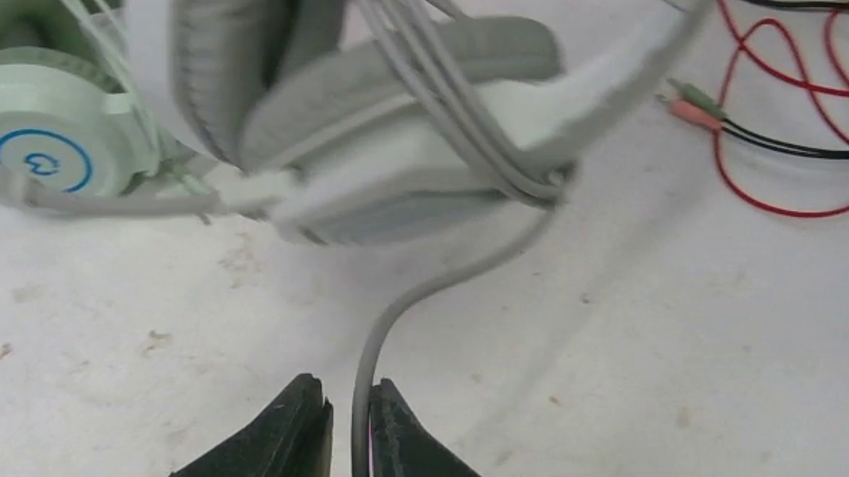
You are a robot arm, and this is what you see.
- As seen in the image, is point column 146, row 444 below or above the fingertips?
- below
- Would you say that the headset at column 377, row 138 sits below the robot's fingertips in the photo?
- no
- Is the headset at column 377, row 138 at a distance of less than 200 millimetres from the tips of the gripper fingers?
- yes
